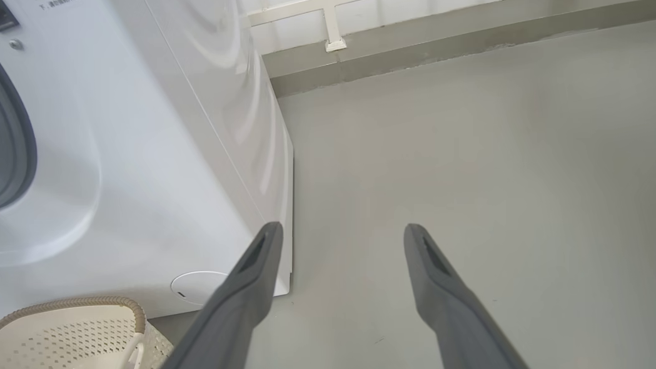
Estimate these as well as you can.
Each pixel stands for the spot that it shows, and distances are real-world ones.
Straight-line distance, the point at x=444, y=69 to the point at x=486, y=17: 24.0 centimeters.
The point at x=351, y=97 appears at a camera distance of 89.9 centimeters.
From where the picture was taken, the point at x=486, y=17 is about 93.2 centimeters away.
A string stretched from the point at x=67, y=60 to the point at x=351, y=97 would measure 74.2 centimeters.
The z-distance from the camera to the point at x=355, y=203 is 61.2 centimeters.
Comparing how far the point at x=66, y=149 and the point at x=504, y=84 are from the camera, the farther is the point at x=504, y=84.
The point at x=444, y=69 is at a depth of 89.0 centimeters.
